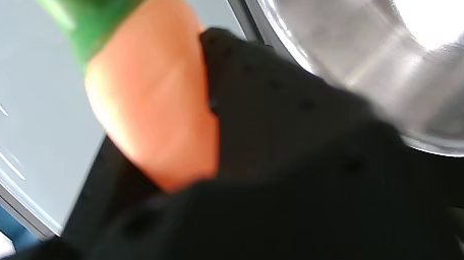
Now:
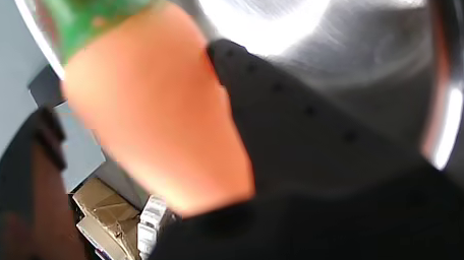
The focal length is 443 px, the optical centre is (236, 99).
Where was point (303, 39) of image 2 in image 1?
[462, 28]
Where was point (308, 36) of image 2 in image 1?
out of view
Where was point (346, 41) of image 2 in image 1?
out of view
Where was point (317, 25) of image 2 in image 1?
out of view
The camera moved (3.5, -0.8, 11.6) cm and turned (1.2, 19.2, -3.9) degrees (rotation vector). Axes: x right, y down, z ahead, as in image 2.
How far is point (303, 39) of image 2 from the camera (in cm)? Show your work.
In image 1: (462, 28)
Lens distortion: too large to triangulate
Estimated depth ≈ 23.2 cm
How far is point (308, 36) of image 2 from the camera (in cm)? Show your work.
In image 1: out of view, so can't triangulate
Estimated depth ≈ 22.9 cm
